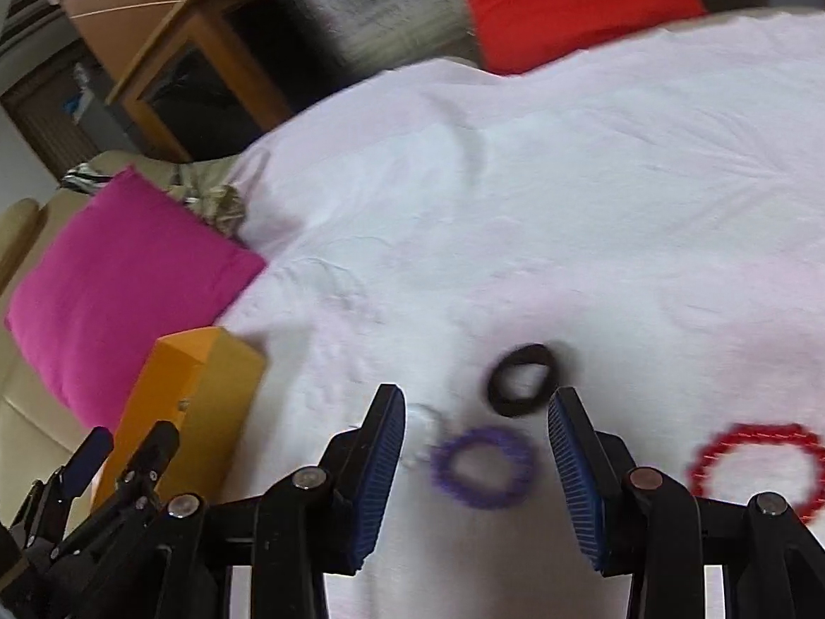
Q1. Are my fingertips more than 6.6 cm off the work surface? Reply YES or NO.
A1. YES.

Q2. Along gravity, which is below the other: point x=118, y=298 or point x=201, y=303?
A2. Point x=201, y=303.

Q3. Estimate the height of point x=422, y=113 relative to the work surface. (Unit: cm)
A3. 3.5 cm.

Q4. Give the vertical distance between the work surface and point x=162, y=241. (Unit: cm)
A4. 12.0 cm.

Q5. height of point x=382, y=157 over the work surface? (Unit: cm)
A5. 1.5 cm.

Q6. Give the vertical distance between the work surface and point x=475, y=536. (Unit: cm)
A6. 0.0 cm.

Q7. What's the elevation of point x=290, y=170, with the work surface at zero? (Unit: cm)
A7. 5.0 cm.

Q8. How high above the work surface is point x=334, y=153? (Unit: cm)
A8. 4.0 cm.

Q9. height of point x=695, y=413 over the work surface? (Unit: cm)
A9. 0.0 cm.

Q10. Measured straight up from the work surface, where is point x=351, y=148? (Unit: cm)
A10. 3.5 cm.

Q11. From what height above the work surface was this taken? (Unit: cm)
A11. 20.5 cm.

